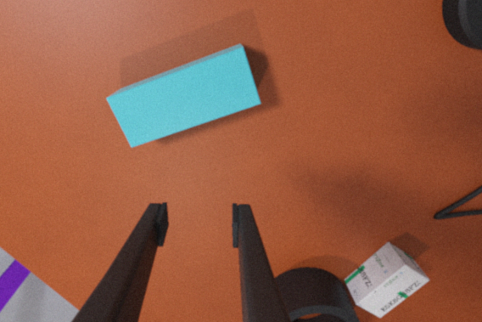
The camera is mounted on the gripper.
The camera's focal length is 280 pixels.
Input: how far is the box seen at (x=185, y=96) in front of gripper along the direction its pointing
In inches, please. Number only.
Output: 4.3
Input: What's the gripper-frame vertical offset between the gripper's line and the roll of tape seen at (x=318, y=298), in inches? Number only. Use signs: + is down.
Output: 7.2
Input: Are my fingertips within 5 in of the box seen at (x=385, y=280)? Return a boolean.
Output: False
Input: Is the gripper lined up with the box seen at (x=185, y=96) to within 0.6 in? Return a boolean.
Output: False
